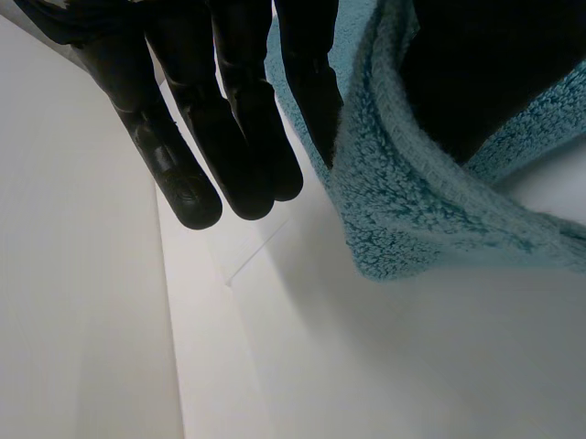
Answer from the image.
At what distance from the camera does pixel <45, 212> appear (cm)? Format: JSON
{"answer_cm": 31.3}
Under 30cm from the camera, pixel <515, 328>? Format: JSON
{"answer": true}
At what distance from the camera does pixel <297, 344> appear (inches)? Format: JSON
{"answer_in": 7.7}
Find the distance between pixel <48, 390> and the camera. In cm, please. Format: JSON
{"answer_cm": 21.9}
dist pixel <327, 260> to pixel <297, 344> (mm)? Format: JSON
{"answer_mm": 49}
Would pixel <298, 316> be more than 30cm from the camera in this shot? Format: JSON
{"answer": false}
